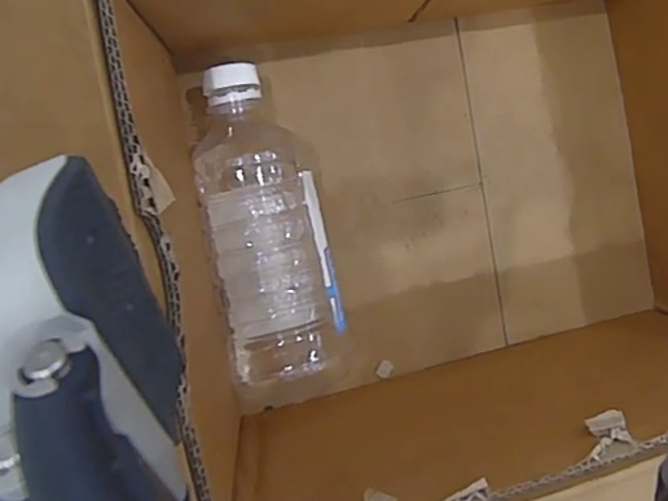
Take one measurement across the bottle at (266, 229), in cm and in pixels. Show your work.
Physical size ≈ 18.3 cm
Edge pixels: (234, 63), (299, 397)
Apparent size = sqrt((299 - 234)^2 + (397 - 63)^2) = 340 px
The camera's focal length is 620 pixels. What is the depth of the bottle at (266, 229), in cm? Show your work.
Distance = focal length * physical size / apparent size = 620 * 18.3 / 340 = 33.4 cm
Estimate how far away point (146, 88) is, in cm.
25.9
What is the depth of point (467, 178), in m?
0.41
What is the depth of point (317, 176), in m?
0.38
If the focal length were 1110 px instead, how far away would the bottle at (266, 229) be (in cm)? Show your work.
Distance = focal length * physical size / apparent size = 1110 * 18.3 / 340 = 59.7 cm
